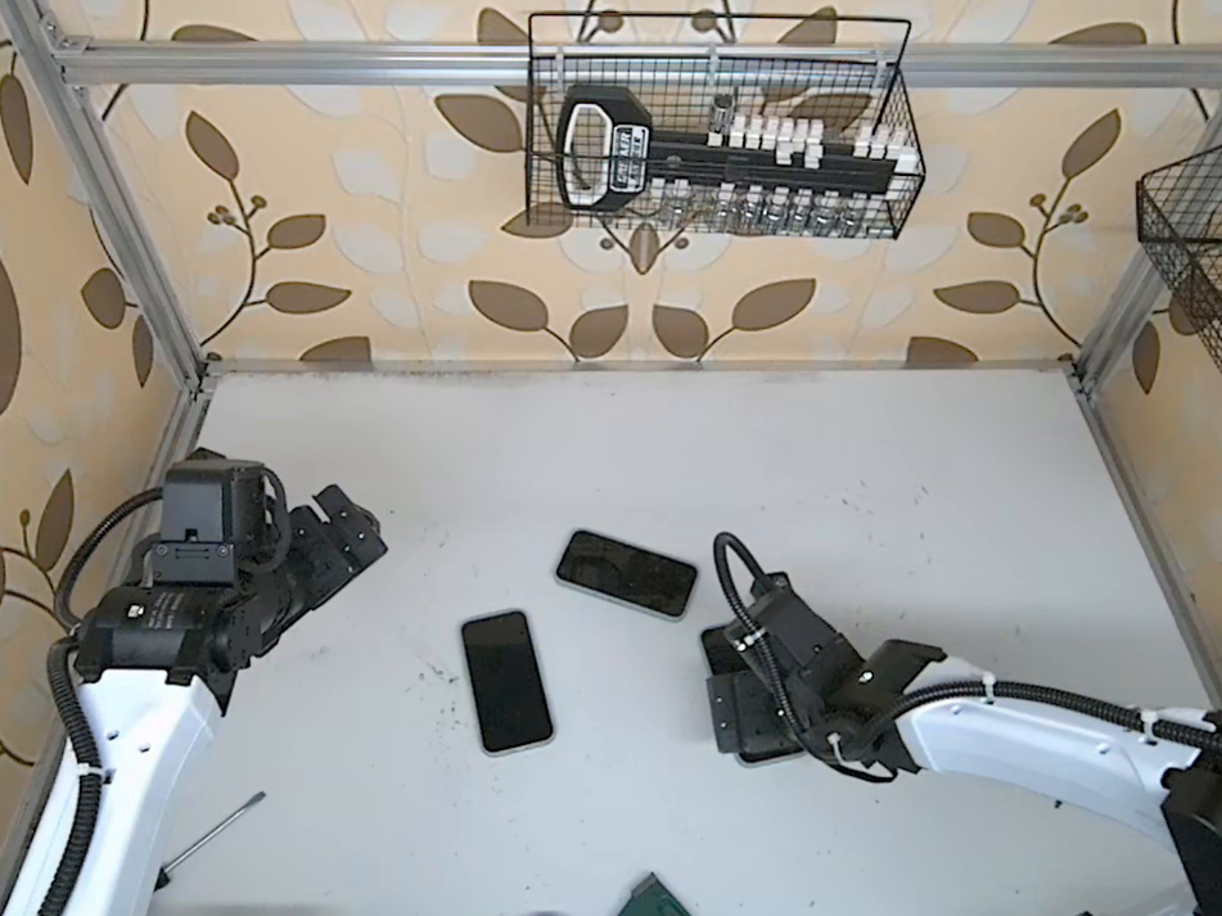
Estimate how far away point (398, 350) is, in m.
1.25
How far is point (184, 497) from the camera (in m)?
0.57
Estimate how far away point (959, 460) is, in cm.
112.9
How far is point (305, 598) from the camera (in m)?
0.68
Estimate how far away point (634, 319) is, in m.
1.21
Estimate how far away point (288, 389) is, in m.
1.22
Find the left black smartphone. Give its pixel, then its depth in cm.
(512, 709), 92.5 cm
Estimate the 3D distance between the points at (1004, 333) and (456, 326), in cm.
70.4
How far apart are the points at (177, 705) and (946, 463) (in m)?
0.92
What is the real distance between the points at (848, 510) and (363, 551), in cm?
60.4
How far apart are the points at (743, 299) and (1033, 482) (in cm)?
40.5
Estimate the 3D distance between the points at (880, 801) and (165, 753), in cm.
64.9
